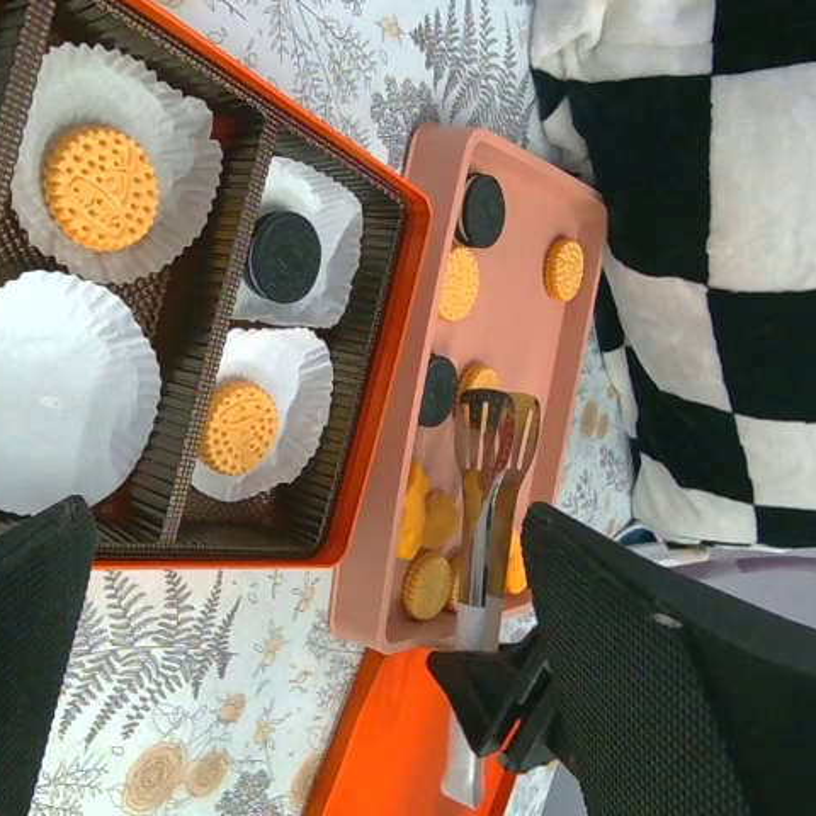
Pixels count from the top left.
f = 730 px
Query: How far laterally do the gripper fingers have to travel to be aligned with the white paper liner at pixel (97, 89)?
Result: 0.084 m left
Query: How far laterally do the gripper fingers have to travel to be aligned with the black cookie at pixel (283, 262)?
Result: 0.017 m left
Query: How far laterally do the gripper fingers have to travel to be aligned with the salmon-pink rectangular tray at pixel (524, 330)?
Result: 0.159 m right
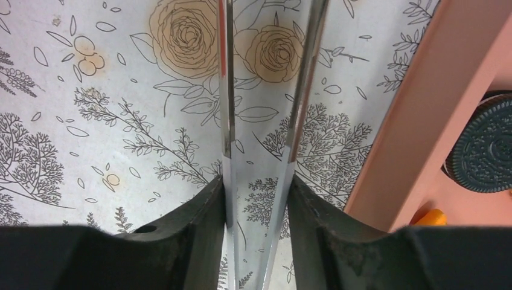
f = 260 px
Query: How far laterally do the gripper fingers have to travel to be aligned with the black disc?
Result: 0.098 m right
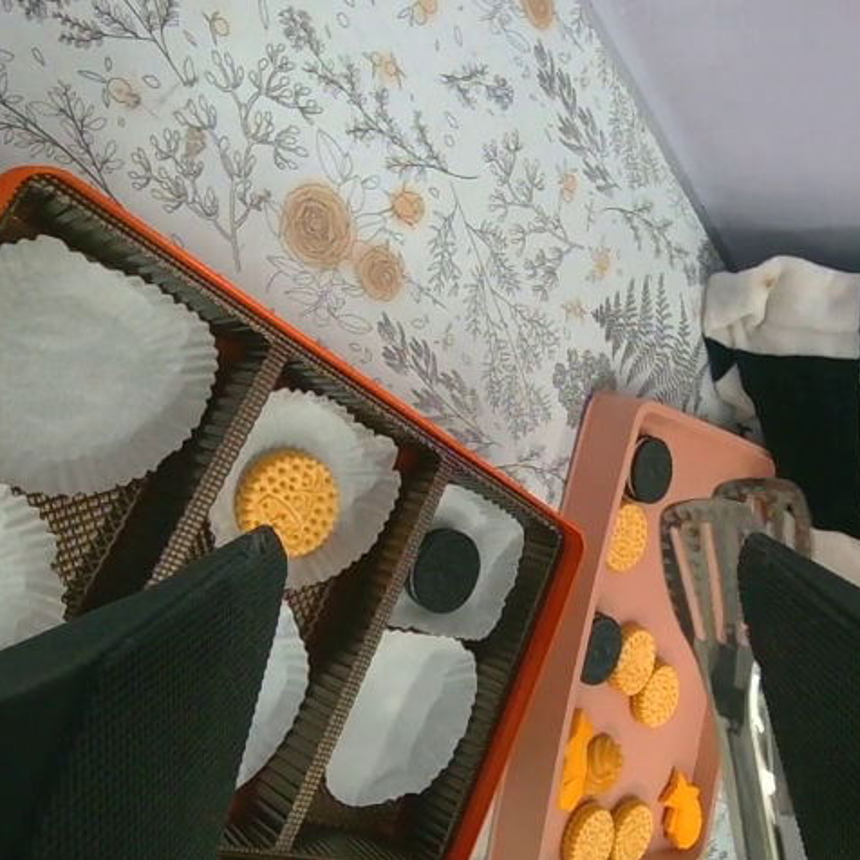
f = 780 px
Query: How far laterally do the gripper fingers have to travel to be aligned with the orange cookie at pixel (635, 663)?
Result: 0.079 m right
